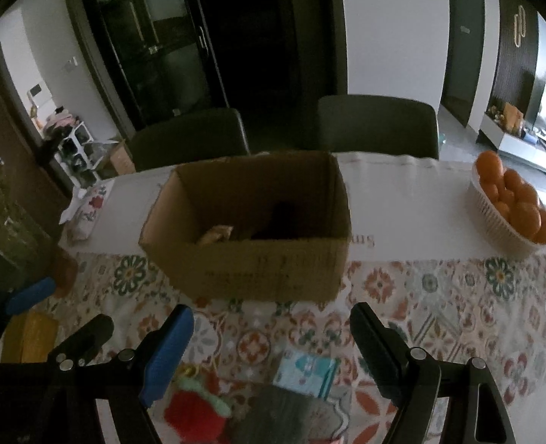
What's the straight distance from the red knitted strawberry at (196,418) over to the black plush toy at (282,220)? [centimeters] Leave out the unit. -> 30.1
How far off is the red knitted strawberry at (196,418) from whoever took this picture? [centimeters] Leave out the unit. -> 18.1
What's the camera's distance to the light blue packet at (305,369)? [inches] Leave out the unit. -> 9.5
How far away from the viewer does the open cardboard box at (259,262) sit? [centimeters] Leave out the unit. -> 23.8
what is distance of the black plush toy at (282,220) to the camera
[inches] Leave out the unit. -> 14.4
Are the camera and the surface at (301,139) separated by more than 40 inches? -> yep
